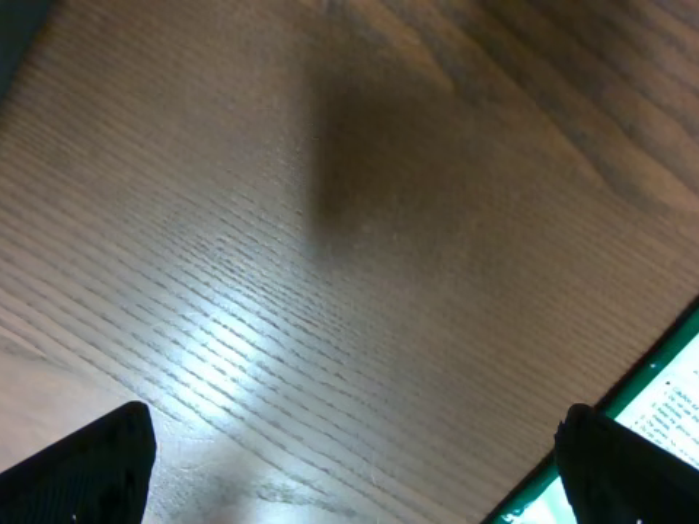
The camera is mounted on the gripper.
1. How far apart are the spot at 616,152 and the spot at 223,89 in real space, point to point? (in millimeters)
The spot at 616,152 and the spot at 223,89 sit about 158 millimeters from each other.
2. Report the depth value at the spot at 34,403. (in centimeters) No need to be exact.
The depth of the spot at 34,403 is 20 centimeters.
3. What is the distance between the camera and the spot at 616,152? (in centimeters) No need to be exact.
Looking through the camera, the spot at 616,152 is about 19 centimeters away.
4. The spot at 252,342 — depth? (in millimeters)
The estimated depth of the spot at 252,342 from the camera is 200 millimeters.
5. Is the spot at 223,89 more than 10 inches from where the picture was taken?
No
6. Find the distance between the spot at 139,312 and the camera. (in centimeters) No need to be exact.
The spot at 139,312 sits 20 centimeters from the camera.
